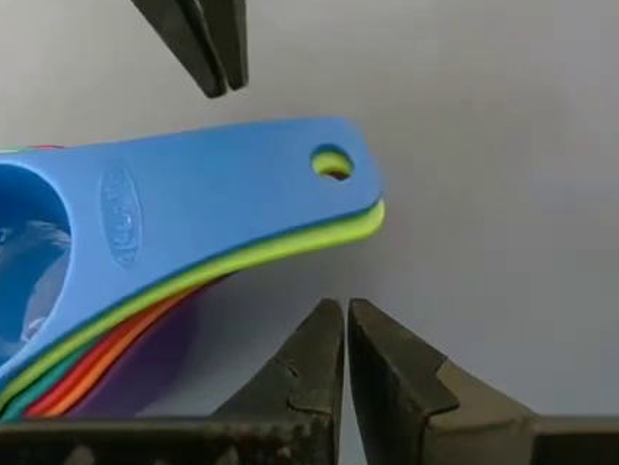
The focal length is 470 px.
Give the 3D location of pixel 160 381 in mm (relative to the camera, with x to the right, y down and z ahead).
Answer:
(-51, 51, 160)

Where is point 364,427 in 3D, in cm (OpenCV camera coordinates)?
(1.0, 3.6, 8.7)

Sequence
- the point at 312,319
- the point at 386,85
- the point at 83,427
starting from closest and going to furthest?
the point at 83,427
the point at 312,319
the point at 386,85

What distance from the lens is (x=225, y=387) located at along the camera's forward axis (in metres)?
0.156

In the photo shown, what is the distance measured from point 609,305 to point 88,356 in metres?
0.148

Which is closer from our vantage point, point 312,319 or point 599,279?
point 312,319

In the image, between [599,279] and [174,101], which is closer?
[599,279]

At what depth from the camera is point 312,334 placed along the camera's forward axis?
0.084 metres

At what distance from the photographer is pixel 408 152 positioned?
0.560ft

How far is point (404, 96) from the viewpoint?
17.8 centimetres

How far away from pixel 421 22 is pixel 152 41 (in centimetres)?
12.0

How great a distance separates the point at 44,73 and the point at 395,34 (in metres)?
0.160

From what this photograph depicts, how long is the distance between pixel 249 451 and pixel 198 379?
132 millimetres

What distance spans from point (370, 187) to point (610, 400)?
0.096 metres

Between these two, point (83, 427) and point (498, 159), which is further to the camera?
point (498, 159)

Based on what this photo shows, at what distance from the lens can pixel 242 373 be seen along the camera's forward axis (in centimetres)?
15.7

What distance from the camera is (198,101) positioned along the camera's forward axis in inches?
7.75

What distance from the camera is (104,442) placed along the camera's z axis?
0.035 metres

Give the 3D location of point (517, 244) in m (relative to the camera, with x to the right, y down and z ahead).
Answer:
(0.068, 0.004, 0.154)

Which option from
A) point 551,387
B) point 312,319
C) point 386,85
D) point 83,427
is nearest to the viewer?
point 83,427

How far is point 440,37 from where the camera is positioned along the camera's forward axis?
185 mm

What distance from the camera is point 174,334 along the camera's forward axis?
0.541 ft
